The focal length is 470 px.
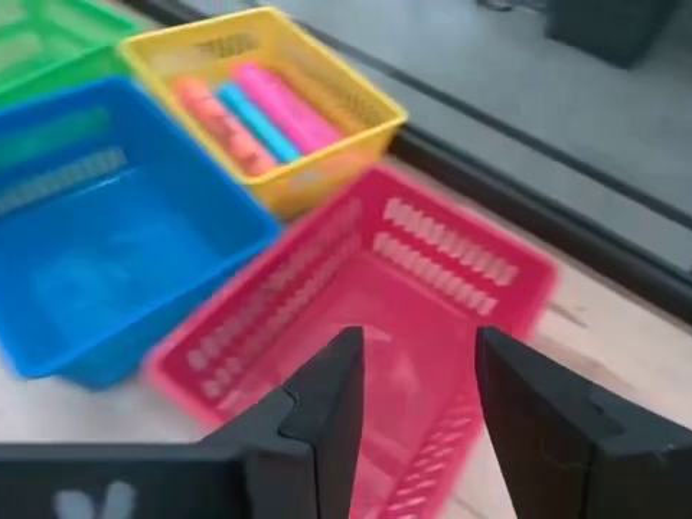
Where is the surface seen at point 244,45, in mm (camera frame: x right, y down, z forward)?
(-73, -154, 342)

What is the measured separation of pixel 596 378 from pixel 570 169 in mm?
1658

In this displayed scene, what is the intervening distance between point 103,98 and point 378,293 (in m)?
0.19

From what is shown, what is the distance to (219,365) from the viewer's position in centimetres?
21.2

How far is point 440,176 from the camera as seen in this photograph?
326 mm

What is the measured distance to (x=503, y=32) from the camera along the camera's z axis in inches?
91.47

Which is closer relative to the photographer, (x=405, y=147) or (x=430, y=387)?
(x=430, y=387)

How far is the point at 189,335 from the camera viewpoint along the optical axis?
18.6 centimetres

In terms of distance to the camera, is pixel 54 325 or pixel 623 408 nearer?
pixel 623 408

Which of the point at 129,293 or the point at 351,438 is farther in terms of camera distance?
the point at 129,293

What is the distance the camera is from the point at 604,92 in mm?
2059

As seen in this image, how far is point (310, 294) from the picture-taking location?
25.7 centimetres

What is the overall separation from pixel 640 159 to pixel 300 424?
2121 millimetres

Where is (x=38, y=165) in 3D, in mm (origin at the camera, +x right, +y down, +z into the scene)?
(-168, -52, 266)

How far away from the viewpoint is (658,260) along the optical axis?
0.28m

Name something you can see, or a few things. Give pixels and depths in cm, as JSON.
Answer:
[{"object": "red basket", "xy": [388, 302], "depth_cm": 26.4}]

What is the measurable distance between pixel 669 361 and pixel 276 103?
0.982 feet

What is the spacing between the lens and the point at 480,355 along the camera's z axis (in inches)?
3.84
